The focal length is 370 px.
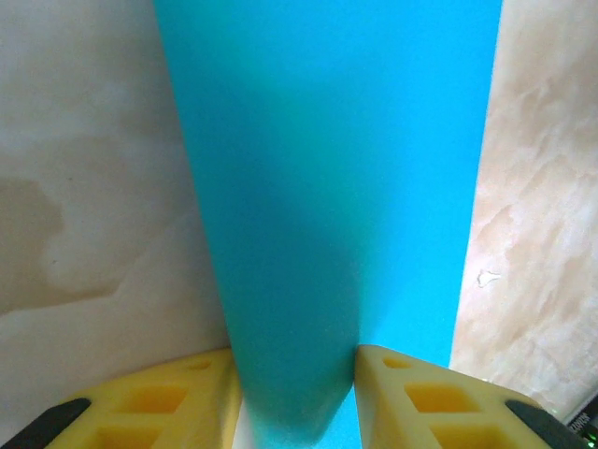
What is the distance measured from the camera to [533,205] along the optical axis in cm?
14.7

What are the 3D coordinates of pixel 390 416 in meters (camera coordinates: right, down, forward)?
(0.017, 0.033, 0.063)

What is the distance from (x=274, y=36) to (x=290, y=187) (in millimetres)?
27

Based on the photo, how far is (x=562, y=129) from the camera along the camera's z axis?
13.7 cm

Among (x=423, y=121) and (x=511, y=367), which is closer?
(x=423, y=121)

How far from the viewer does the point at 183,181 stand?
2.71 inches

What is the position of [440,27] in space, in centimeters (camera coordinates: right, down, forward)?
(3.4, -4.6, 8.3)

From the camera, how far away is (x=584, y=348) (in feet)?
0.884

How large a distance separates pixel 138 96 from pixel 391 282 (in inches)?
3.09

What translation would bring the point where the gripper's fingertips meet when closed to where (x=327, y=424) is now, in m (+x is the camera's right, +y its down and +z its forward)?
(0.009, 0.020, 0.007)

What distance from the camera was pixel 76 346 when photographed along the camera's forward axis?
0.069 meters

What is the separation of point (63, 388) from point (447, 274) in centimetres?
11.2

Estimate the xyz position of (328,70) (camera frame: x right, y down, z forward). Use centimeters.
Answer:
(0.7, -3.0, 7.1)

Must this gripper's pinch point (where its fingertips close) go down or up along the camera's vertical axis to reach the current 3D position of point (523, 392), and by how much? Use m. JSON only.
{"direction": "down", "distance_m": 0.070}

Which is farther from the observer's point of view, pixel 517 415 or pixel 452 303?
pixel 452 303

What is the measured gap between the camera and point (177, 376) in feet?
0.241

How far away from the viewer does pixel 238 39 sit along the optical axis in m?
0.060

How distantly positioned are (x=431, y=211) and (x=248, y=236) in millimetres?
59

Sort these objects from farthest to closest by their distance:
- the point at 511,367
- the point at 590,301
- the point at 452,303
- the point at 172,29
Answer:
the point at 590,301
the point at 511,367
the point at 452,303
the point at 172,29

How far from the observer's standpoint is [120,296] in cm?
7.1

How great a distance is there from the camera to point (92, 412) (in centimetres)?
6.1

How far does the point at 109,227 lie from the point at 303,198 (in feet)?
0.122

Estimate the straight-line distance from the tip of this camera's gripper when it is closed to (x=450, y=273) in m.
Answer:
0.066

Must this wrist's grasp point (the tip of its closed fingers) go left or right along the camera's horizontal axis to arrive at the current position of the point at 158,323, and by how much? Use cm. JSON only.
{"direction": "left", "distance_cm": 2.9}

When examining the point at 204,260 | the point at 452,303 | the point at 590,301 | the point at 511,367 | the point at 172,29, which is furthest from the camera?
the point at 590,301

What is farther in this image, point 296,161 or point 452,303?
point 452,303
